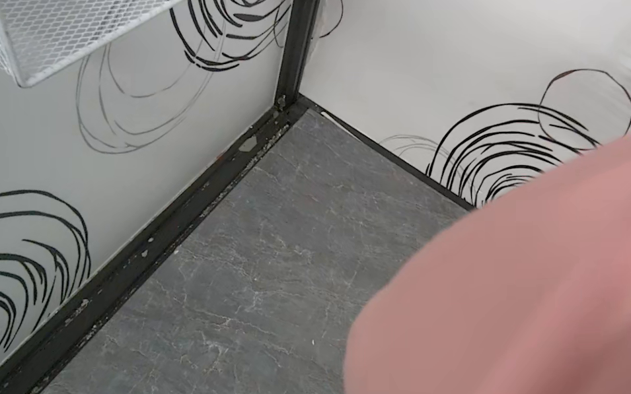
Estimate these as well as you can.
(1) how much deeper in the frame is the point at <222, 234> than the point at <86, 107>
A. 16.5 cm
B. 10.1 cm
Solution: A
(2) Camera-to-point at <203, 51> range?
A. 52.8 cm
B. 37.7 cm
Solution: A
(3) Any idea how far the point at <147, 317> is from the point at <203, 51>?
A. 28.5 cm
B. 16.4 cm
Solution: A
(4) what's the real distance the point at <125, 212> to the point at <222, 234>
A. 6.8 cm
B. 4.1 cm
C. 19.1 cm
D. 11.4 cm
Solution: D
